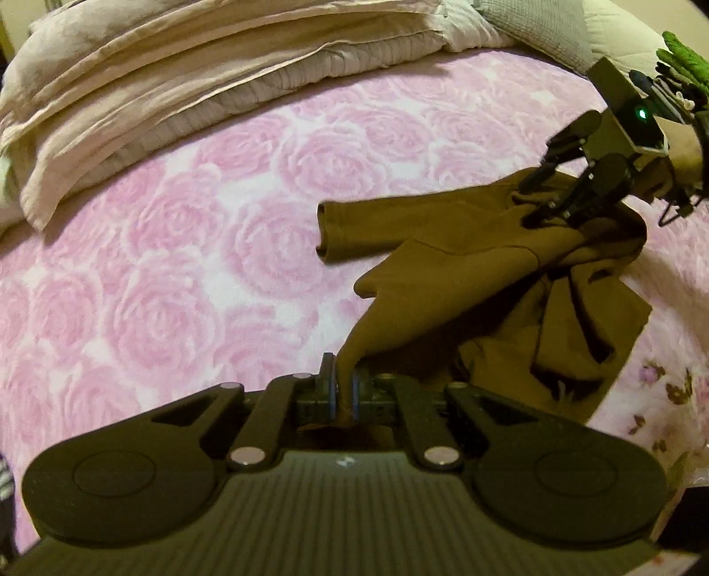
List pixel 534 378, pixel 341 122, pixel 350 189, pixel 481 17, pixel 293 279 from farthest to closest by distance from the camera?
pixel 481 17, pixel 341 122, pixel 350 189, pixel 293 279, pixel 534 378

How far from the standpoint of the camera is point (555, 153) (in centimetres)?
31.0

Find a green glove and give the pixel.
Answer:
(686, 60)

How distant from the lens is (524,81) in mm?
561

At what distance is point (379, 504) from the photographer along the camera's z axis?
0.160 feet

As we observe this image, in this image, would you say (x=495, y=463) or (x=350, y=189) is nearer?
(x=495, y=463)

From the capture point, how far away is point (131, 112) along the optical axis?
1.076ft

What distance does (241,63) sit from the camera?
379 millimetres

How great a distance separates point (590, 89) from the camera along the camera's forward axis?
607 mm

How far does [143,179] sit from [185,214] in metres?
0.116

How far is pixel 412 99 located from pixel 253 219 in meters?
0.342

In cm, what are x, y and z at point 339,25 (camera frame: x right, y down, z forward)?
(-1.5, -41.2, 40.9)

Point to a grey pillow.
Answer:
(531,26)

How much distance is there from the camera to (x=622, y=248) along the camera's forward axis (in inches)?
11.60

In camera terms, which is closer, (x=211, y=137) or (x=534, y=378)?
(x=534, y=378)

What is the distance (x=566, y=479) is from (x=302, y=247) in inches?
12.08

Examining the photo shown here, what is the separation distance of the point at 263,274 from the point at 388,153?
9.01 inches

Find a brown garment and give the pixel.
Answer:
[479,270]

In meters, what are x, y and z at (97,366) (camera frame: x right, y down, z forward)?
(-0.258, 0.085, 0.260)

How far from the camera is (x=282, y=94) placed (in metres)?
0.458

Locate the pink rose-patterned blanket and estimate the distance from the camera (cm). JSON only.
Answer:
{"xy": [186, 247], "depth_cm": 33.1}
